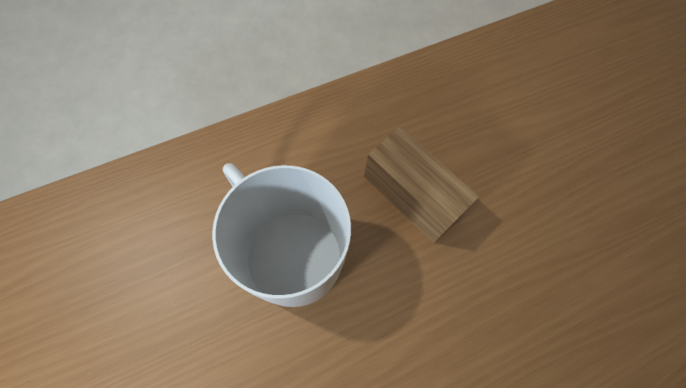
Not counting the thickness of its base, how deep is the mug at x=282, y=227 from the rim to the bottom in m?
0.10 m.
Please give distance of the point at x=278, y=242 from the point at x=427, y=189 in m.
0.15 m.
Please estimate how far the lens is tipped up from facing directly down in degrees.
21 deg.
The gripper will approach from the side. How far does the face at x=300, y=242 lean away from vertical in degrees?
90 deg.
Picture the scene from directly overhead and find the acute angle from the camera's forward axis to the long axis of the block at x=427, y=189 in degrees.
48 deg.
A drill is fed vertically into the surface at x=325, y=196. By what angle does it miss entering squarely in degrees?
89 deg.
